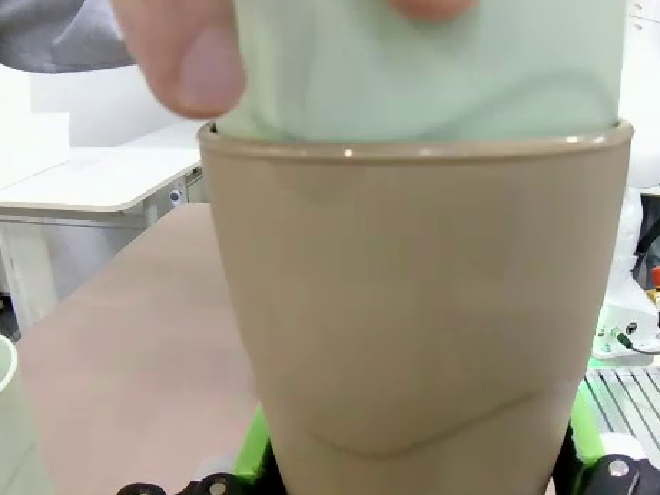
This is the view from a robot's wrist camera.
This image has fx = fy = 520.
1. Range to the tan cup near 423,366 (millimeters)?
76
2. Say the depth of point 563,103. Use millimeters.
61
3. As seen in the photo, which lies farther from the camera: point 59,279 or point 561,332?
point 59,279
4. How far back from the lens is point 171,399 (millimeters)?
453
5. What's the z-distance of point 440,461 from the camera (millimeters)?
84
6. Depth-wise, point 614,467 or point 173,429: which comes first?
point 614,467
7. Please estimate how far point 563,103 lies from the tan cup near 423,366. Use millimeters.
43
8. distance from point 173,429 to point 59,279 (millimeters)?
1841
